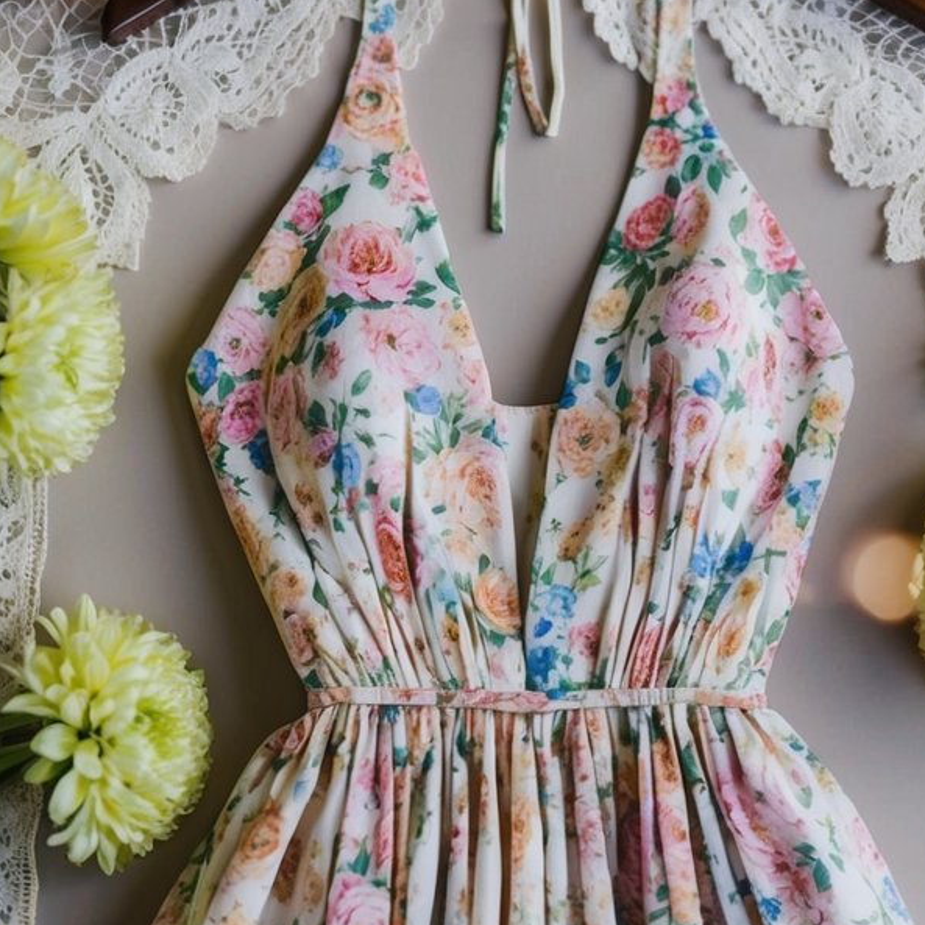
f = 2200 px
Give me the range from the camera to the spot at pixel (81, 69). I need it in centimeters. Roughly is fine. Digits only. 119
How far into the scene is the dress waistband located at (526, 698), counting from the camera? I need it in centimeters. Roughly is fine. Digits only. 108
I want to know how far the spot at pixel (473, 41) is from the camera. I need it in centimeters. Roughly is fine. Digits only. 119
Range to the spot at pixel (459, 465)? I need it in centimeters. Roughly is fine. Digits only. 110
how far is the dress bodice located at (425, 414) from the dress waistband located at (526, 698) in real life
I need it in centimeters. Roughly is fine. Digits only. 15
